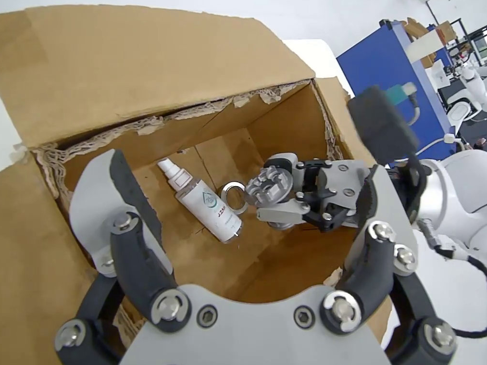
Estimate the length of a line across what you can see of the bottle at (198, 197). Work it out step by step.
Physical size ≈ 3.7 cm
Edges: (188, 208), (209, 187)
Size in the image = √((209 - 188)² + (208 - 187)²) = 30 px
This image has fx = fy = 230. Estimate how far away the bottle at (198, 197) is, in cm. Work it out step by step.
Distance from the camera = focal length · physical size / size in the image = 230 · 3.7 / 30 = 28.4 cm
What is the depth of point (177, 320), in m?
0.055
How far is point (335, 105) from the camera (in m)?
0.341
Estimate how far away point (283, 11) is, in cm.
209.5
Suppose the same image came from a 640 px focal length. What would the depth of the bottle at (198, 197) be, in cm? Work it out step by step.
Distance from the camera = focal length · physical size / size in the image = 640 · 3.7 / 30 = 78.9 cm
